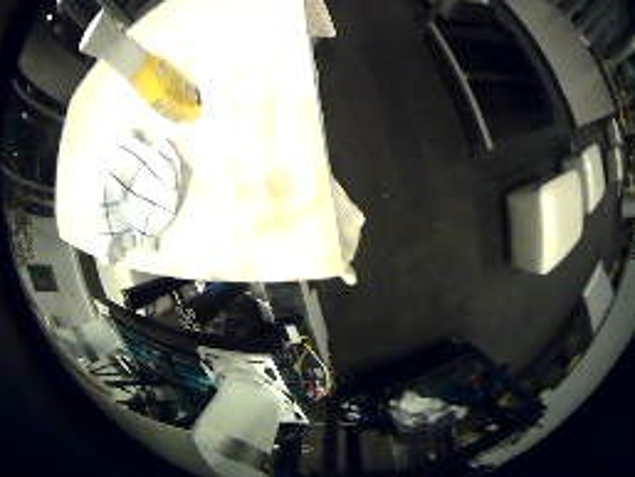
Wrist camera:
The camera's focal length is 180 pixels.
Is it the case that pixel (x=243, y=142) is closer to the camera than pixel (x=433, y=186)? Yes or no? Yes
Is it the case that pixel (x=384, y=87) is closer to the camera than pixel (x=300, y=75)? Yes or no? No
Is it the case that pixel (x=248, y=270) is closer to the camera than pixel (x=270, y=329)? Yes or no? Yes
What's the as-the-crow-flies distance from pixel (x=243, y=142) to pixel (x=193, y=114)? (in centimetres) 11.1 cm
